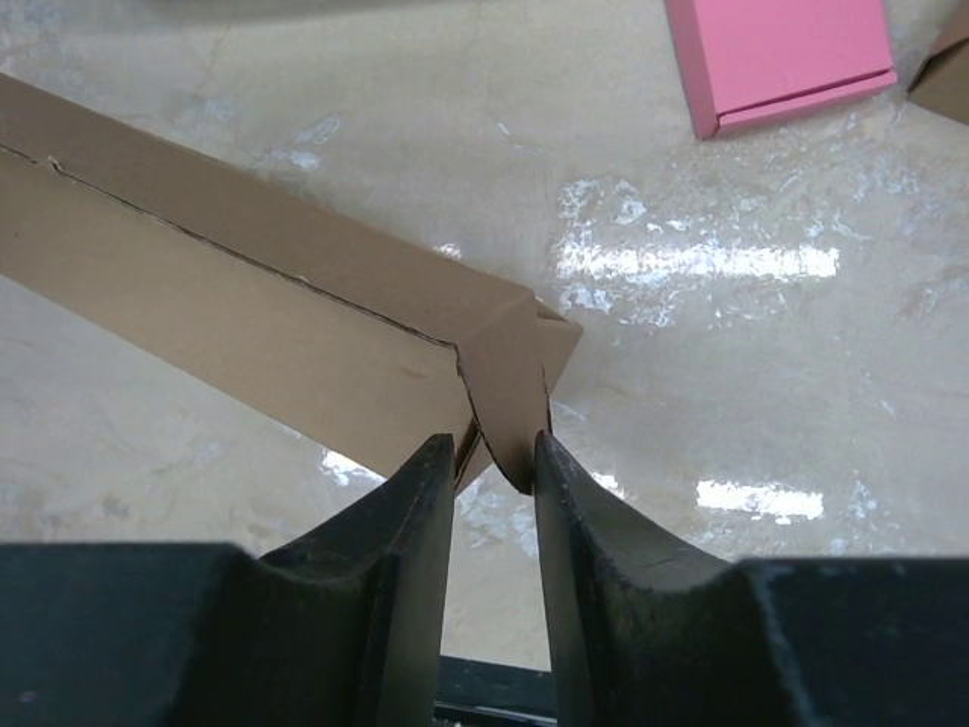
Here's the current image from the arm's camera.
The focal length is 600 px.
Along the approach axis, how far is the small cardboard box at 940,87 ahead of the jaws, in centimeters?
19.5 centimeters
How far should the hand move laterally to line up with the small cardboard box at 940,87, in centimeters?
20.7 centimeters right
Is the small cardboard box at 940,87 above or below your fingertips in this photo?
above
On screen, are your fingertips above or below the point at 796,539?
above
